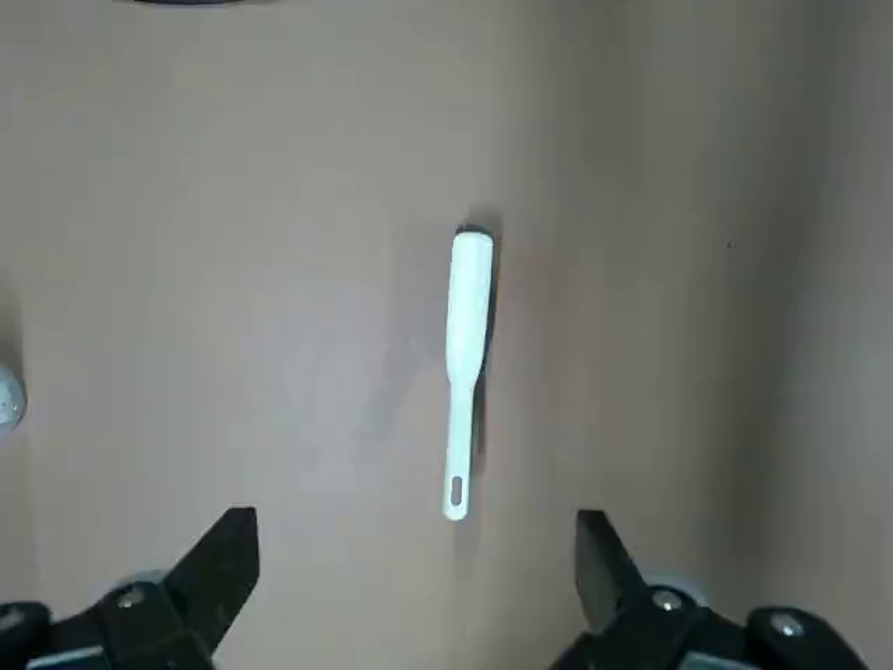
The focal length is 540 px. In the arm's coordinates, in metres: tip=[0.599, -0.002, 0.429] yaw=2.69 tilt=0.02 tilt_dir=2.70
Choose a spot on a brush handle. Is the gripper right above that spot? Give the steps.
Brush handle: at (456, 478)
Where the gripper would land: (440, 339)
Offset right in the picture ~ 0.016 m
Offset up in the picture ~ -0.129 m
Picture right, in the arm's axes = (cos(yaw), sin(yaw)) = (cos(2.69), sin(2.69)) = (-0.900, 0.436)
Picture up, in the arm's axes = (-sin(yaw), cos(yaw)) = (-0.436, -0.900)
Move = offset right * picture right + offset up * picture up = 0.016 * (-0.900, 0.436) + (-0.129) * (-0.436, -0.900) = (0.042, 0.123) m
New position = tip + move = (0.599, -0.002) + (0.042, 0.123) = (0.641, 0.121) m
Distance to move = sqrt(0.042**2 + 0.123**2) = 0.130 m
Lined up (within 0.02 m)? 0.130 >= 0.02, so no
